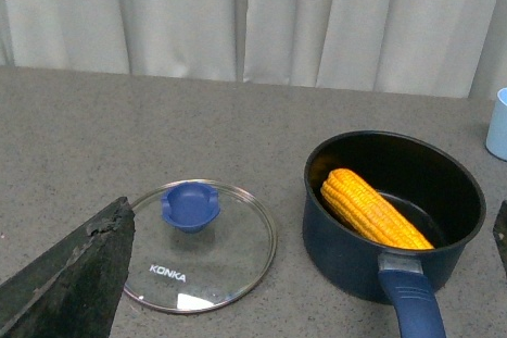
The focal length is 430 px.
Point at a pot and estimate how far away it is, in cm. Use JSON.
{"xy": [342, 252], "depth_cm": 37.6}
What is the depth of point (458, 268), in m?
0.435
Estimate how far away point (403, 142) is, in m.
0.470
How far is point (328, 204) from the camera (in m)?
0.454
